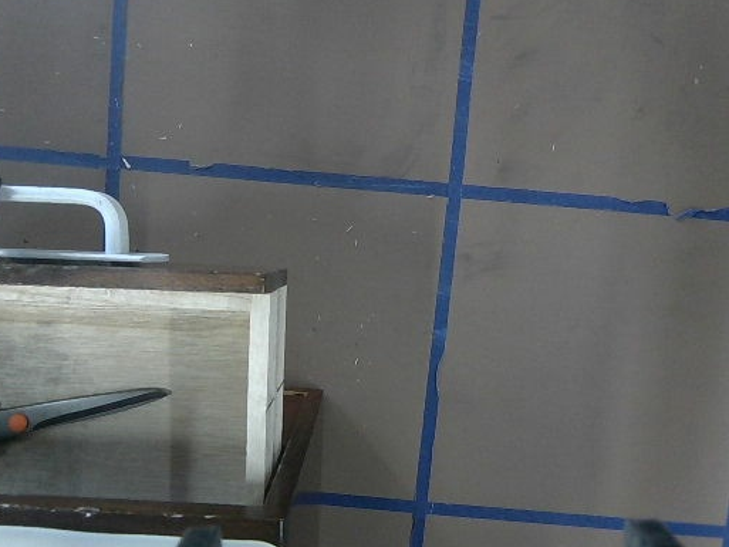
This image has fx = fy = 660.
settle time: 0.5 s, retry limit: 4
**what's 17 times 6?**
17 times 6 is 102.

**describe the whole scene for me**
An open wooden drawer with dark trim and a white handle sticks in from the left, with a pair of scissors inside it. Below is a brown surface marked into a grid with blue tape and scattered with small pale bits. Blurry dark tips, likely the gripper's, show at the bottom edge.

**How far off is the scissors at <70, 408> from whoever took this picture? I need it in millimetres. Digits only.**
359

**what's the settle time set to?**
0.5 s

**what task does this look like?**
Possibly putting away or fetching scissors

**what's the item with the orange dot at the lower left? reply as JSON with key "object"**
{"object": "scissors"}

**Looking at this photo, what's the depth of point <326, 462>? I need it in millimetres. Digits only.**
492

**Which is at a greater distance from the camera, point <212, 192> or point <247, 284>?**
point <212, 192>

